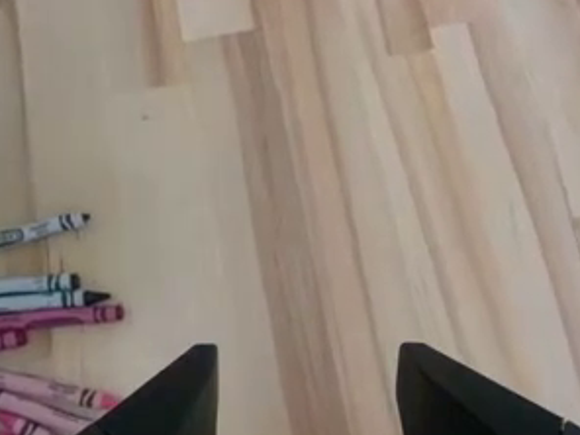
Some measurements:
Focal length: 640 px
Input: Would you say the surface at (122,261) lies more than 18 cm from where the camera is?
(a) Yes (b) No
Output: (a) Yes
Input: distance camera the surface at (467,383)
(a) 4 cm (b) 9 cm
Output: (b) 9 cm
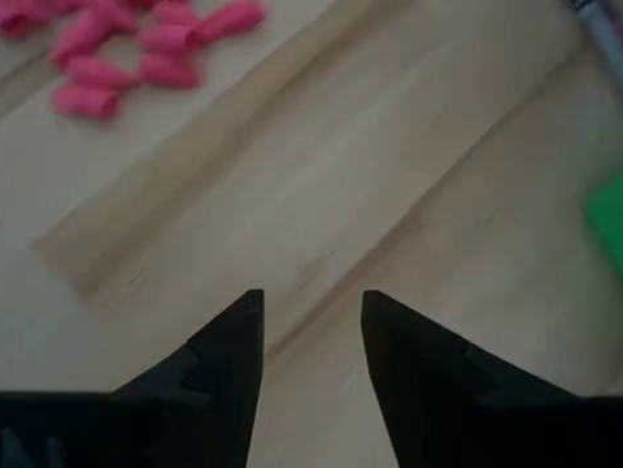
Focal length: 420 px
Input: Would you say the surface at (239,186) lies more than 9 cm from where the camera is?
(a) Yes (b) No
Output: (a) Yes
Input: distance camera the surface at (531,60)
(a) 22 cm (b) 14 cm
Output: (a) 22 cm
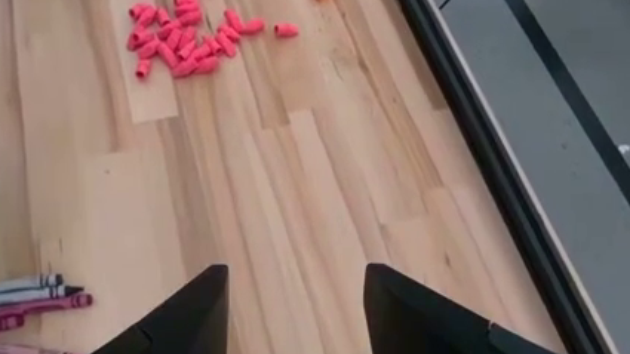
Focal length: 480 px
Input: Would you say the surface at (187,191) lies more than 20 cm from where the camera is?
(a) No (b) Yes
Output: (b) Yes
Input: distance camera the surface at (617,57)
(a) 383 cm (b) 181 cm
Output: (b) 181 cm
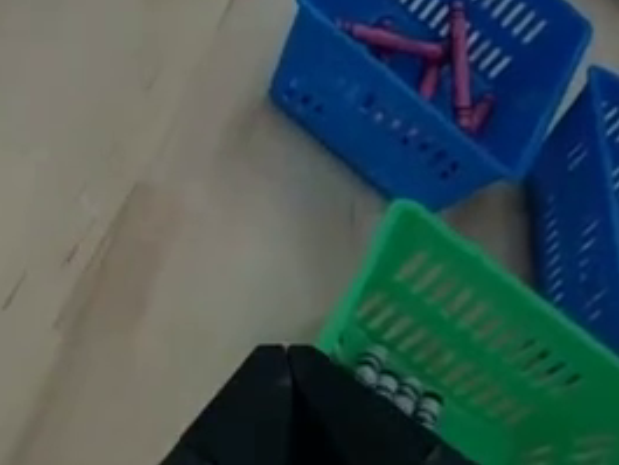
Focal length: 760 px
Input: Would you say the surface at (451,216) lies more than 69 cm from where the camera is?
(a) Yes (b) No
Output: (b) No
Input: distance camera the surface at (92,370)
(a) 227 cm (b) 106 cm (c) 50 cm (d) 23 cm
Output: (d) 23 cm
